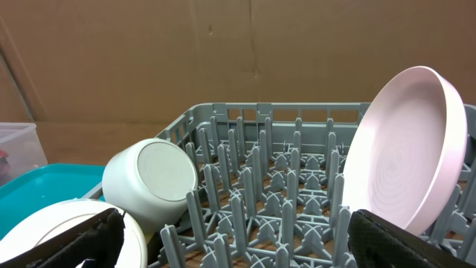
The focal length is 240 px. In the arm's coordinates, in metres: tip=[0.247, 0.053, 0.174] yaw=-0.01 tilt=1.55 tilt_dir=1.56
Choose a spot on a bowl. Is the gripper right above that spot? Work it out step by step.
Bowl: pixel (148, 182)
Where the gripper would land: below the image
Offset right in the image ~ -0.103 m
Offset up in the image ~ 0.145 m
Image right, in the arm's axes = (cos(yaw), sin(yaw)) = (cos(-0.01), sin(-0.01)) = (1.000, -0.010)
Image up, in the arm's axes = (-sin(yaw), cos(yaw)) = (0.010, 1.000)
Move = offset right * image right + offset up * image up = -0.103 * (1.000, -0.010) + 0.145 * (0.010, 1.000) = (-0.102, 0.146) m
Goal = tip + move = (0.247, 0.053) + (-0.102, 0.146) = (0.145, 0.199) m
Length of the move = sqrt((-0.102)**2 + 0.146**2) = 0.178 m
Lined up (within 0.02 m)? 0.178 >= 0.02, so no
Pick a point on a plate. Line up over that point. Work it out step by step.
Plate: pixel (405, 156)
Where the gripper would land: below the image
Offset right in the image ~ 0.165 m
Offset up in the image ~ 0.137 m
Image right, in the arm's axes = (cos(yaw), sin(yaw)) = (cos(-0.01), sin(-0.01)) = (1.000, -0.010)
Image up, in the arm's axes = (-sin(yaw), cos(yaw)) = (0.010, 1.000)
Move = offset right * image right + offset up * image up = 0.165 * (1.000, -0.010) + 0.137 * (0.010, 1.000) = (0.166, 0.135) m
Goal = tip + move = (0.247, 0.053) + (0.166, 0.135) = (0.413, 0.188) m
Length of the move = sqrt(0.166**2 + 0.135**2) = 0.214 m
Lined up before moving (within 0.02 m)? 0.214 >= 0.02, so no
